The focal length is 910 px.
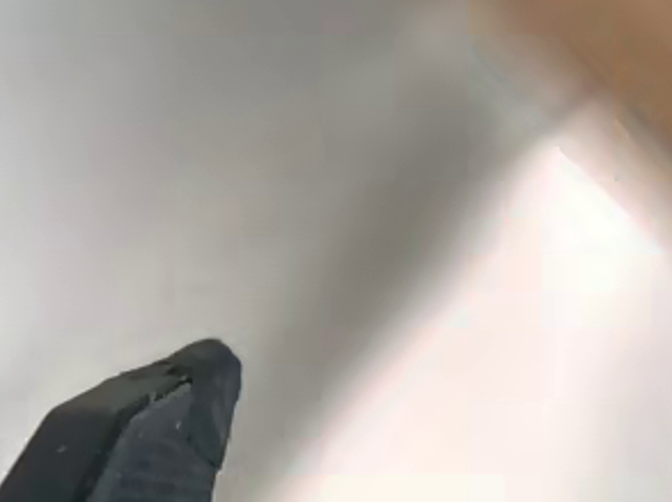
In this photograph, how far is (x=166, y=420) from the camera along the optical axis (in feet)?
0.28

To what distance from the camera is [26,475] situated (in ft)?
0.24

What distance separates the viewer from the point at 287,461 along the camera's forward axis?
20.5 centimetres

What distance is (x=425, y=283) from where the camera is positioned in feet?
0.80

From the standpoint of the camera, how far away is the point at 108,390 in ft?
0.28

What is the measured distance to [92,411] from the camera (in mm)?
79

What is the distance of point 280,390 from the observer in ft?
0.70
